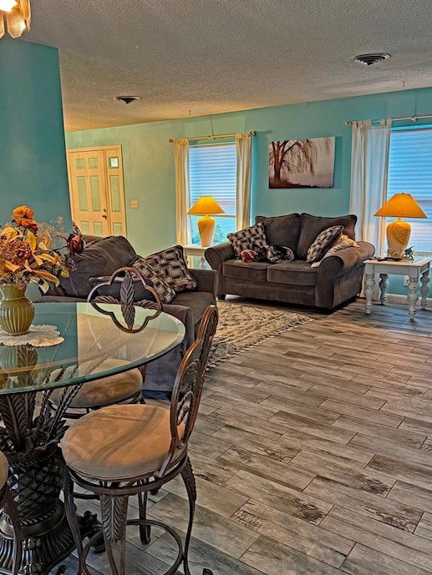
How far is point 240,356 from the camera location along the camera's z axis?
3995mm

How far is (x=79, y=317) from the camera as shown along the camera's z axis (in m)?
2.26

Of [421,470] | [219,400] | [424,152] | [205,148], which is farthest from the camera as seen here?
[205,148]

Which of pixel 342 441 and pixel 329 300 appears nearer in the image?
pixel 342 441

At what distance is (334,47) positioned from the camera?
3.63 metres

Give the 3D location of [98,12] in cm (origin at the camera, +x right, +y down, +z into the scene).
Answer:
(-71, -165, 286)

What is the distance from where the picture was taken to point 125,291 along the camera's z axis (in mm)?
2436

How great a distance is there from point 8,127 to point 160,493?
268cm

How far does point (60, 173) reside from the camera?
374 cm

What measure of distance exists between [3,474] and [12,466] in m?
0.39

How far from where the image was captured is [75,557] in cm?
185

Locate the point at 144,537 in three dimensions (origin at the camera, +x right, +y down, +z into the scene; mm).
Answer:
(-284, 999, 1919)

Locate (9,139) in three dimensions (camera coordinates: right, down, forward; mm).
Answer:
(-1469, -1052, 3393)

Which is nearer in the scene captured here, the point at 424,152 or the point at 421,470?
the point at 421,470

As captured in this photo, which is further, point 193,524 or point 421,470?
point 421,470

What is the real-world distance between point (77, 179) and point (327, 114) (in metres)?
4.93

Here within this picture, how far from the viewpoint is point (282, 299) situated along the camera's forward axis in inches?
217

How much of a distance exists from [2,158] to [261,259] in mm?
3346

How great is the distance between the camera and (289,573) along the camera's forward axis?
1742 mm

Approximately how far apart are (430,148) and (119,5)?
4019 millimetres

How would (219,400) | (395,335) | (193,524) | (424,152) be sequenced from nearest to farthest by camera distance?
(193,524)
(219,400)
(395,335)
(424,152)

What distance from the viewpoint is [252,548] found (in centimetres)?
187

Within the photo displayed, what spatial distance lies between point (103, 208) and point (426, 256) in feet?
18.2
